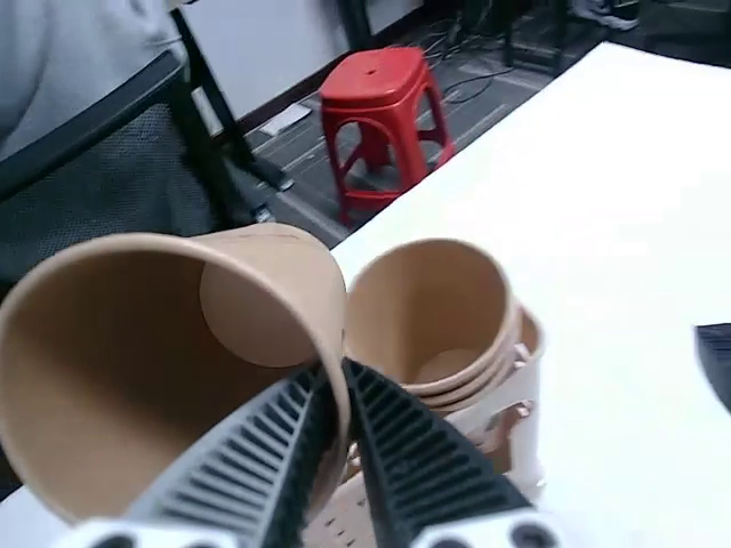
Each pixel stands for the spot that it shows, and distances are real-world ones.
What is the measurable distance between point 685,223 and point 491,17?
5.874 feet

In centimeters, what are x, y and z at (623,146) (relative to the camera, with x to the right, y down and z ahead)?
(23.2, -10.4, 45.0)

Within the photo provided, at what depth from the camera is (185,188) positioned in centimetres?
63.6

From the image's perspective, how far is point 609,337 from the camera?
13.74 inches

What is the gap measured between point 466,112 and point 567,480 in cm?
153.1

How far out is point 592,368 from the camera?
0.338m

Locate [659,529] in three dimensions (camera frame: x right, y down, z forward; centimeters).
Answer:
(16.4, 14.0, 27.8)

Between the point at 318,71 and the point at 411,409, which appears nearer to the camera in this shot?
the point at 411,409

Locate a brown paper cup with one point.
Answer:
(137, 354)

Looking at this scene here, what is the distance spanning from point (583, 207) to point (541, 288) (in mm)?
87

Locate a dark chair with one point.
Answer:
(103,183)

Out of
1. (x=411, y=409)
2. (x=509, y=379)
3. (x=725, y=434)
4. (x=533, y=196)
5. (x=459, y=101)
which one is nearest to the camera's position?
(x=411, y=409)

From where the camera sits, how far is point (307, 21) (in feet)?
6.178

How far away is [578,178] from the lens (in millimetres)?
440

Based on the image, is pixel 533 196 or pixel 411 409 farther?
pixel 533 196

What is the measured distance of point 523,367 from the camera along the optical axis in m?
0.213

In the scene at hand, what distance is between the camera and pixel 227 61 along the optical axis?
180.4 cm

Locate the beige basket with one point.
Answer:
(501, 440)

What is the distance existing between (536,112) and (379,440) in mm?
476

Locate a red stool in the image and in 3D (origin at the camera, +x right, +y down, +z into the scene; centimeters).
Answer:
(384, 115), at (7.0, -34.2, 117.5)

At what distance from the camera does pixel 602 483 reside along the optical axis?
29.7 centimetres
